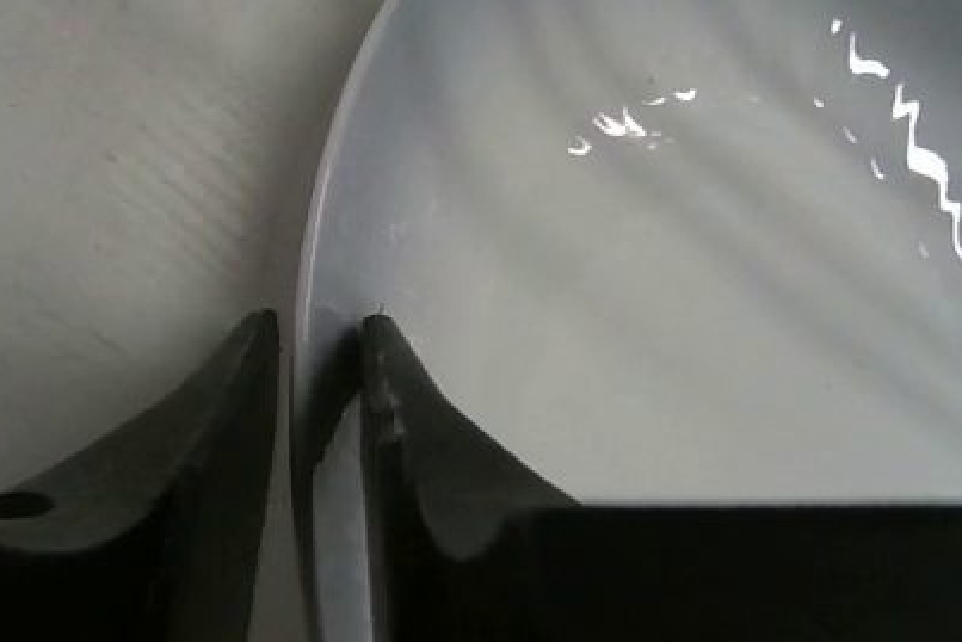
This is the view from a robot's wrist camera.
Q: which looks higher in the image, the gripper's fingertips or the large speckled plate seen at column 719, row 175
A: The large speckled plate seen at column 719, row 175.
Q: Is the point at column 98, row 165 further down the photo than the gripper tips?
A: No.
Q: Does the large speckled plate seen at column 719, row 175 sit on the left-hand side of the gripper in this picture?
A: No.
